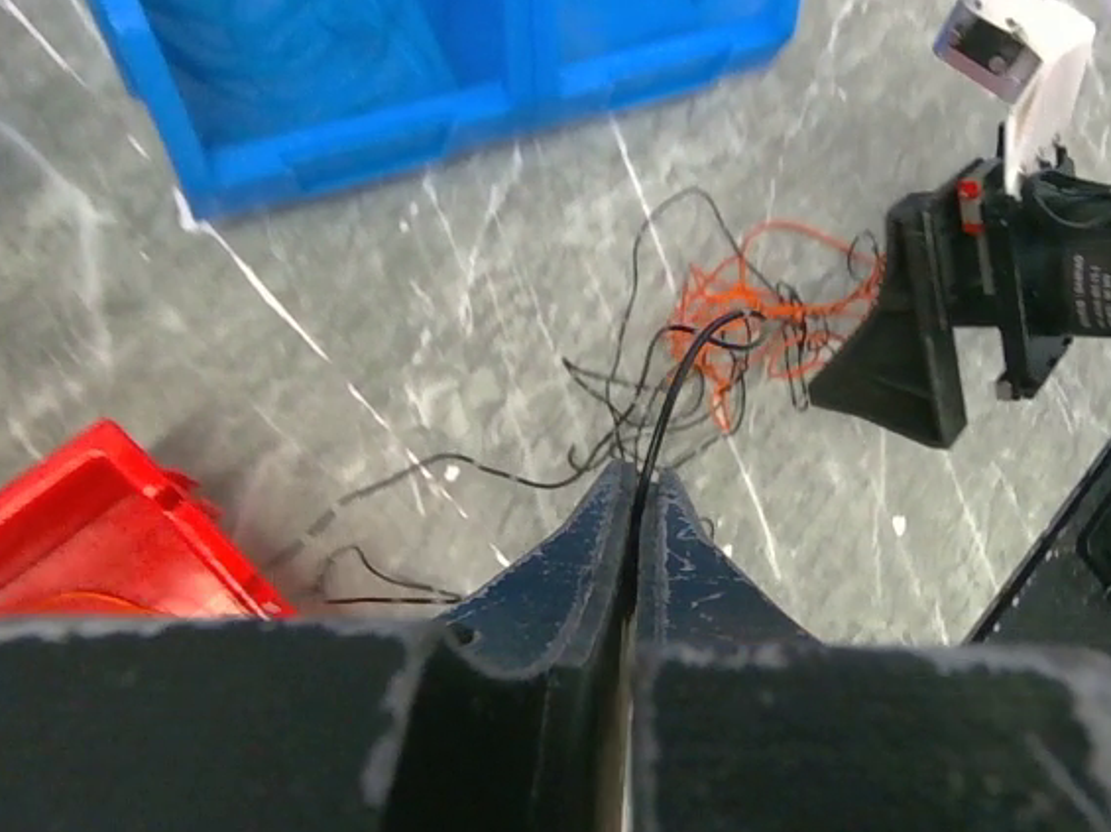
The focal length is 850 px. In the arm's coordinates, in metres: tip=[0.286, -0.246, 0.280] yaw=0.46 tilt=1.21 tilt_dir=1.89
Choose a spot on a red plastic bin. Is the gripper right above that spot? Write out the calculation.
Red plastic bin: at (95, 539)
Spot straight below the gripper: (462, 579)
Offset right in the picture ≈ -0.146 m
Offset up in the picture ≈ 0.009 m
Picture right, in the arm's axes = (cos(yaw), sin(yaw)) = (cos(0.46), sin(0.46)) = (0.896, 0.444)
Picture up, in the arm's axes = (-sin(yaw), cos(yaw)) = (-0.444, 0.896)
Move = offset right · picture right + offset up · picture up = -0.146 · (0.896, 0.444) + 0.009 · (-0.444, 0.896) = (-0.135, -0.057) m
Goal = tip + move = (0.286, -0.246) + (-0.135, -0.057) = (0.151, -0.303) m
Length of the move = √((-0.135)² + (-0.057)²) = 0.147 m
Lined up (within 0.02 m)? 0.147 ≥ 0.02, so no
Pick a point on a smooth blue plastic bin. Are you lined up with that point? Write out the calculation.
Smooth blue plastic bin: at (343, 42)
Spot straight below the gripper: (462, 579)
Offset right in the picture ≈ -0.084 m
Offset up in the picture ≈ 0.255 m
Picture right, in the arm's axes = (cos(yaw), sin(yaw)) = (cos(0.46), sin(0.46)) = (0.896, 0.444)
Picture up, in the arm's axes = (-sin(yaw), cos(yaw)) = (-0.444, 0.896)
Move = offset right · picture right + offset up · picture up = -0.084 · (0.896, 0.444) + 0.255 · (-0.444, 0.896) = (-0.188, 0.191) m
Goal = tip + move = (0.286, -0.246) + (-0.188, 0.191) = (0.098, -0.055) m
Length of the move = √((-0.188)² + 0.191²) = 0.268 m
Lined up (within 0.02 m)? 0.268 ≥ 0.02, so no
